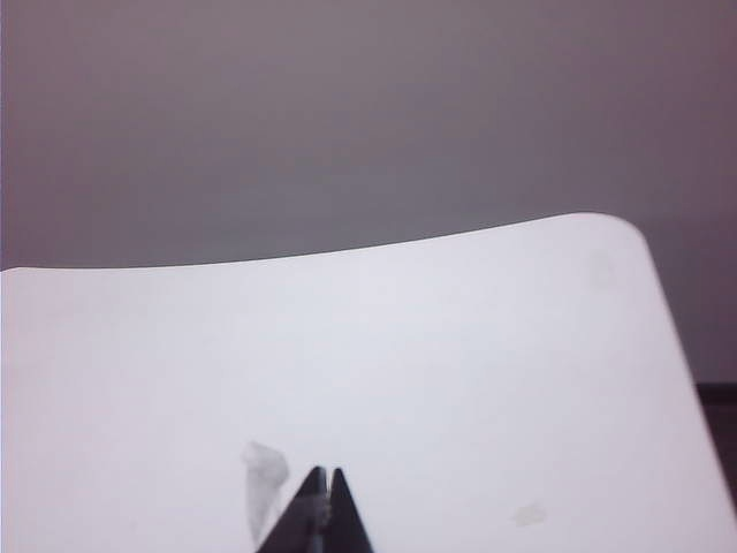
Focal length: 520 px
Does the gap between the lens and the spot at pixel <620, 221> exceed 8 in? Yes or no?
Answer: Yes.
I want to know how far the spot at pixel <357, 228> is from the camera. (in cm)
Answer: 90.7 cm.
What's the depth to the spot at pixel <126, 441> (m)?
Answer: 0.379 m.
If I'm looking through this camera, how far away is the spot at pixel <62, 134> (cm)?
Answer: 88.6 cm.
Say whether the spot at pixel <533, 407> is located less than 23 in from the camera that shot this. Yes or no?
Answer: Yes.
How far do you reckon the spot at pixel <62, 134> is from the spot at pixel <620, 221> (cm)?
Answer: 87.7 cm.
